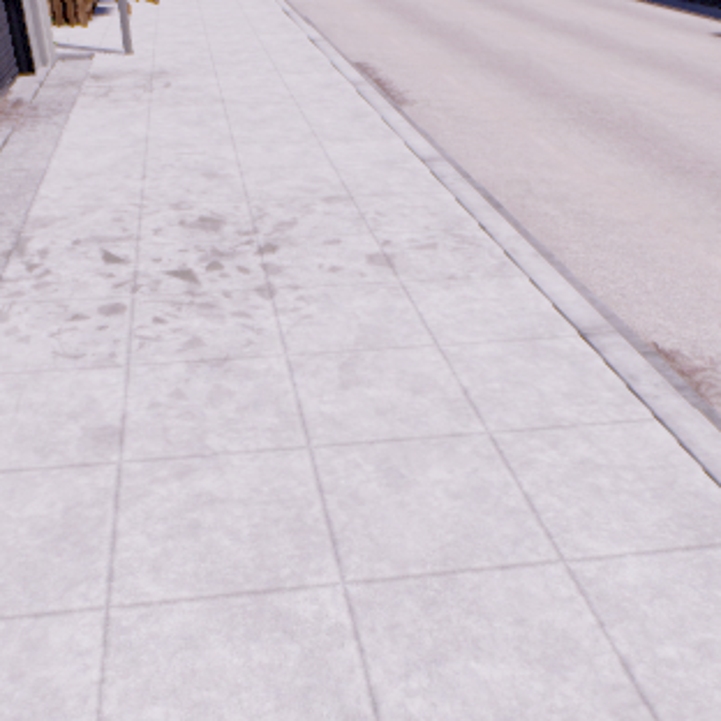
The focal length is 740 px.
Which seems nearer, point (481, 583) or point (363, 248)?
point (481, 583)

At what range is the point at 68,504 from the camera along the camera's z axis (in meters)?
4.28

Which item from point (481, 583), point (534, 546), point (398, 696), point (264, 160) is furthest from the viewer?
point (264, 160)

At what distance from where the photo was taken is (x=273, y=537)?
163 inches

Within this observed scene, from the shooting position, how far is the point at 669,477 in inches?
191

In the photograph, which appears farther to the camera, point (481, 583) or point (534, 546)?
point (534, 546)

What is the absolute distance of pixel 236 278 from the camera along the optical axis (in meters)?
7.22

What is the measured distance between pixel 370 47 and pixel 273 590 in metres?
18.8

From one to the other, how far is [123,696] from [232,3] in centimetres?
2558

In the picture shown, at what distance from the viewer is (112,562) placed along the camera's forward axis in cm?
389

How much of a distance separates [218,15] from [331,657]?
2279 cm

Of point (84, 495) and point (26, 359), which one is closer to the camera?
point (84, 495)

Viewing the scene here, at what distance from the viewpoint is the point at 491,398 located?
5564 millimetres

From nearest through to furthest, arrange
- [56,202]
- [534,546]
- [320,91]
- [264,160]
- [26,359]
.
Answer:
1. [534,546]
2. [26,359]
3. [56,202]
4. [264,160]
5. [320,91]

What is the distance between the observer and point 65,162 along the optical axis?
10.2 meters

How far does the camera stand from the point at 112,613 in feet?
11.7

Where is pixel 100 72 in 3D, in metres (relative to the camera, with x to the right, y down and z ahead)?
(-5.25, -5.59, 15.42)

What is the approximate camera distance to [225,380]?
561 centimetres

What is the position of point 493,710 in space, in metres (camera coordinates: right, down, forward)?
(0.61, 1.61, 3.24)

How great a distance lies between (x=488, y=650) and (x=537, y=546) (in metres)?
0.85

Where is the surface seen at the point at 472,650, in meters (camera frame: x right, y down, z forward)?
(0.55, 1.45, 3.53)

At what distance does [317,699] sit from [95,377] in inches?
129

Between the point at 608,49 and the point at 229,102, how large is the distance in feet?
38.2
